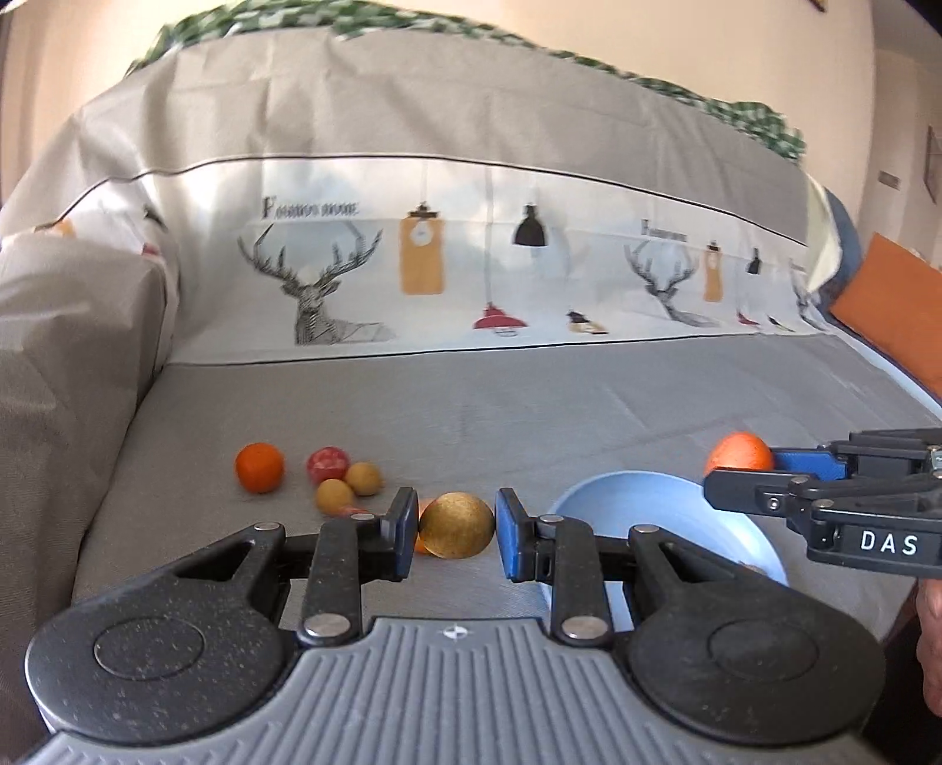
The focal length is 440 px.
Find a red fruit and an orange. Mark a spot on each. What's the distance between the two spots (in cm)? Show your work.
Red fruit: at (328, 463), depth ≈ 31.8 cm
Orange: at (259, 463), depth ≈ 30.0 cm
Offset in the image plane ≈ 5.0 cm
Depth offset = 31.8 - 30.0 = 1.8 cm
Distance = √(offset in the image plane² + depth offset²) = √(5.0² + 1.8²) = 5.3 cm
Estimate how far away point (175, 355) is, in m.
0.445
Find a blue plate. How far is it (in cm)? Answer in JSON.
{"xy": [613, 503], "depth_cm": 33.1}
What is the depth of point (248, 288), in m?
0.526
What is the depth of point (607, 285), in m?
0.711
